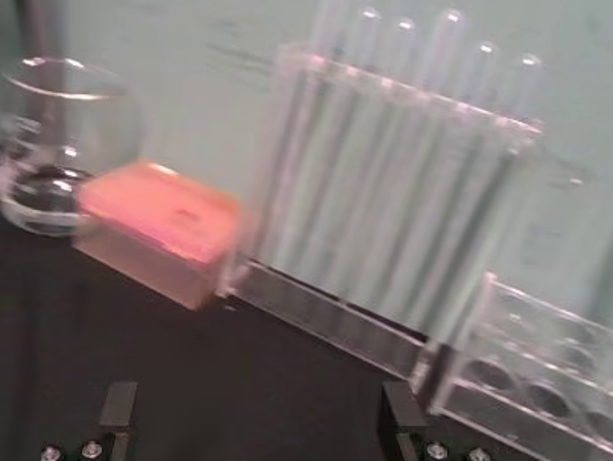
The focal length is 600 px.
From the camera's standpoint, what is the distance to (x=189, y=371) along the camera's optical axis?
0.37m

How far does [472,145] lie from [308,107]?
11.3 centimetres

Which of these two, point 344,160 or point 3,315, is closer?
point 3,315

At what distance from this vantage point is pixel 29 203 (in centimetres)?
43.0

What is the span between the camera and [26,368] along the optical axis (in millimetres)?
328

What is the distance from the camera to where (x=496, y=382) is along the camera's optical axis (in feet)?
1.32

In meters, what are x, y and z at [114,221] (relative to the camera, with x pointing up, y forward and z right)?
(0.007, 0.416, -0.137)

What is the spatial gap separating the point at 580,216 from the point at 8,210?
407mm

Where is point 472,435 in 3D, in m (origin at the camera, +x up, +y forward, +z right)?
(-0.127, 0.390, 0.101)

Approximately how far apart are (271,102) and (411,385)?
0.22m

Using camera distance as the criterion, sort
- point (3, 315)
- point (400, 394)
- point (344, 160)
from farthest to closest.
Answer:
point (344, 160), point (3, 315), point (400, 394)

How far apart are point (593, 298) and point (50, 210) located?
0.39m

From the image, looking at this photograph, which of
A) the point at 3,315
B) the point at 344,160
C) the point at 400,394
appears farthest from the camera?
the point at 344,160

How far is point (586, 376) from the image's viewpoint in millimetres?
374

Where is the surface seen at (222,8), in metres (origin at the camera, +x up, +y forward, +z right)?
(0.165, 0.435, -0.062)

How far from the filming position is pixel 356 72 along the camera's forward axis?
0.40 meters

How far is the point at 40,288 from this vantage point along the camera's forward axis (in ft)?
1.28

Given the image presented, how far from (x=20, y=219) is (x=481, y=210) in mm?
337

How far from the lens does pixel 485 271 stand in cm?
43.8

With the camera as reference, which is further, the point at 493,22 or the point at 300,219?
the point at 300,219

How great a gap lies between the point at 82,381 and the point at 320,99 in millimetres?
243

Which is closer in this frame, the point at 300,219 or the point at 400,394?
the point at 400,394

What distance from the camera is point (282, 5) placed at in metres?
0.42
